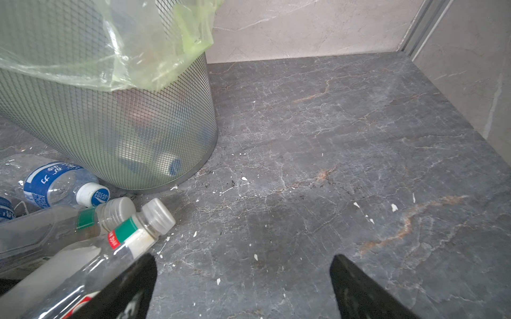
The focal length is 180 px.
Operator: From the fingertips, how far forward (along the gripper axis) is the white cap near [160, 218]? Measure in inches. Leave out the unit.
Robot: 3.8
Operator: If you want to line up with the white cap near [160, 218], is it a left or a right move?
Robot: left
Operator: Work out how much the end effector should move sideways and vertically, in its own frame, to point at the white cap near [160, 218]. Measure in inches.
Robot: left 3.8, then down 2.6
